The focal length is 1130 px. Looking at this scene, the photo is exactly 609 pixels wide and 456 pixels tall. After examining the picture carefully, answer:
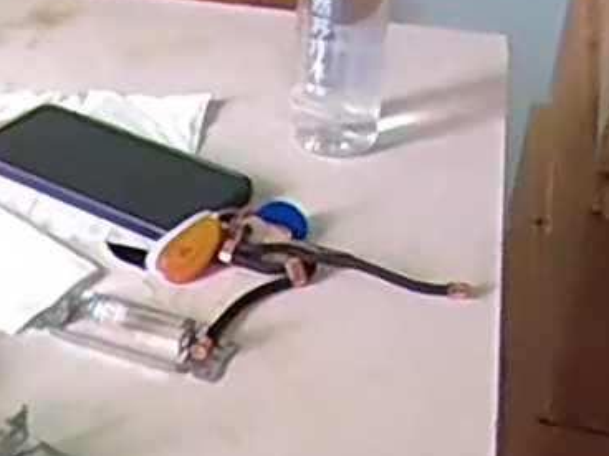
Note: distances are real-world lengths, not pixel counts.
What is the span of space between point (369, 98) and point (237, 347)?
25.3 cm

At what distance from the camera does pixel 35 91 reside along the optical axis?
0.752 metres

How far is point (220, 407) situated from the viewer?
0.520 m

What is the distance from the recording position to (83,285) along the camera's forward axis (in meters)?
0.583

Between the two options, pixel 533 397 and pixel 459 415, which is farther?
pixel 533 397

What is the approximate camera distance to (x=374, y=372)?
0.551 m

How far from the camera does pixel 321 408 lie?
1.731 feet

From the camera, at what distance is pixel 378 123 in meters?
0.742

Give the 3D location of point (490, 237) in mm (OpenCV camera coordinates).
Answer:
(109, 6, 662)

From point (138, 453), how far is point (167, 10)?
18.00 inches

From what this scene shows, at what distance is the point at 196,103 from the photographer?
74.8 cm

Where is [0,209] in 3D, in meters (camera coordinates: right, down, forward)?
(-0.171, -0.011, 0.631)

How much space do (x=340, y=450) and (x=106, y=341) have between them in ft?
0.422

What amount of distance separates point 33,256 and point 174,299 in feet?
0.279

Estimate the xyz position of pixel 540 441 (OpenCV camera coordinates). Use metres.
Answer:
(0.202, 0.184, 0.965)

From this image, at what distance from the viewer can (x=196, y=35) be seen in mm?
846

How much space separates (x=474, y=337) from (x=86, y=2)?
1.448 ft

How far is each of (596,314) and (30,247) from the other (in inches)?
18.58

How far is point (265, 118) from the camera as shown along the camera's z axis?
73.7cm
